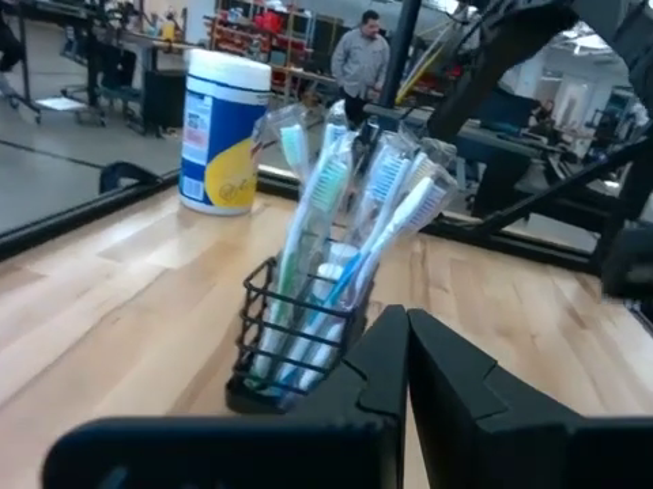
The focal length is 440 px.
In this image, the depth of the surface at column 18, row 342 is roughly 34.6 centimeters.
The z-distance from the camera to the surface at column 151, row 341 is 37.3 centimeters.
Of the pair the surface at column 384, row 337 and the surface at column 263, row 323, the one farther out is the surface at column 263, row 323.
Comparing the surface at column 543, row 205 and the surface at column 148, row 266, the more distant object is the surface at column 543, row 205.
